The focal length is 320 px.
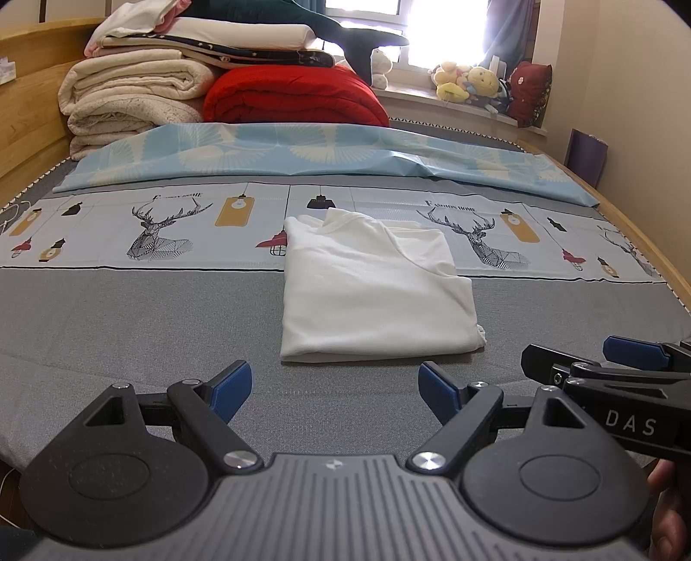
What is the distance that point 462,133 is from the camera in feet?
4.274

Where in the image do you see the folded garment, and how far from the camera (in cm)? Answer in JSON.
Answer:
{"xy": [372, 294], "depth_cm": 38.0}

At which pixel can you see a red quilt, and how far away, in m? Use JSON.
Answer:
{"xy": [294, 97], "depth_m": 0.805}

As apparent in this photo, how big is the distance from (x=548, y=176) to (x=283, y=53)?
1.011 m

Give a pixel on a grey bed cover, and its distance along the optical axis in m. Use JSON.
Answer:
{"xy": [130, 319], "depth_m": 0.363}

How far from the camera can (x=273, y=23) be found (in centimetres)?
80.1

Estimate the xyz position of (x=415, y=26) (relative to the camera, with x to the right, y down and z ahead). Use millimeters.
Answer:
(535, -1807, 1611)

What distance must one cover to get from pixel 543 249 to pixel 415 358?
0.461 metres

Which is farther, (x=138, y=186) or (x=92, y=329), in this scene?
(x=138, y=186)

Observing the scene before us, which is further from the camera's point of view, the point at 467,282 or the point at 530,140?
the point at 530,140

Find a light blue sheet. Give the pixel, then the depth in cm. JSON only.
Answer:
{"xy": [302, 151], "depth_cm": 80.3}

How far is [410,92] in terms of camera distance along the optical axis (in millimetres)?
1297

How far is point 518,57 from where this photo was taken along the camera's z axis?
4.529 feet

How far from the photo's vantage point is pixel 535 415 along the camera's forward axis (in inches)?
2.91

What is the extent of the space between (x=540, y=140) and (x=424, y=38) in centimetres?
111.2

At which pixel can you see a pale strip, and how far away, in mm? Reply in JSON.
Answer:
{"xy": [173, 229], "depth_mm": 531}

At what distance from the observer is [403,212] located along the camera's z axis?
0.640 metres

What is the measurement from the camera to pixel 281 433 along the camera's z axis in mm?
279

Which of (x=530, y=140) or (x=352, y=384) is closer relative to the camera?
(x=352, y=384)

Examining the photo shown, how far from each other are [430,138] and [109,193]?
0.960 meters

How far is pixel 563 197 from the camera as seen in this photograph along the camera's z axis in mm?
845

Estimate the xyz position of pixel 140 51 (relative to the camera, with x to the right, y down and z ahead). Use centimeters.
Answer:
(-64.0, -77.5, 67.5)
